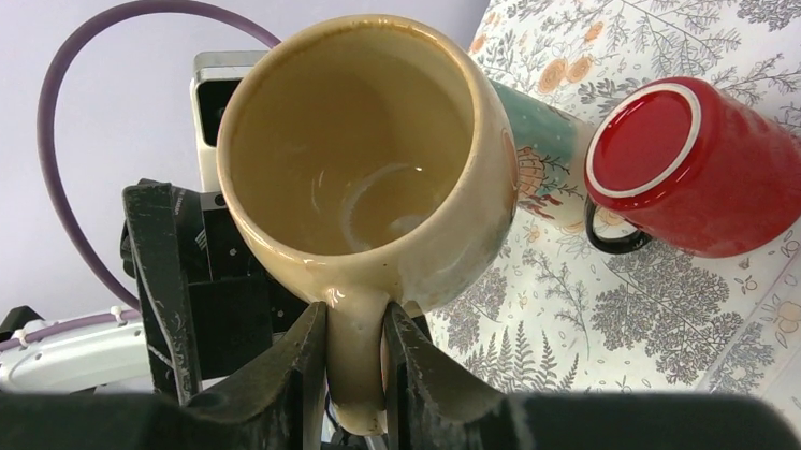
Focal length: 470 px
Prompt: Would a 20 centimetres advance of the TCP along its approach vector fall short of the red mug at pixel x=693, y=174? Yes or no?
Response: no

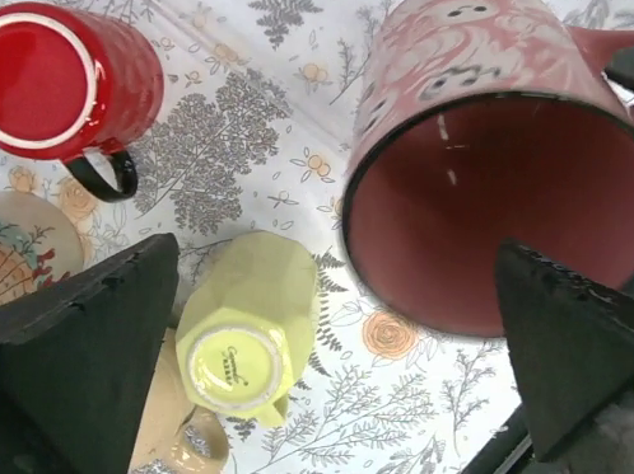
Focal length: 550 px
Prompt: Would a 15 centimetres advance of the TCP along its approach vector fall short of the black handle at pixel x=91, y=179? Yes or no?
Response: no

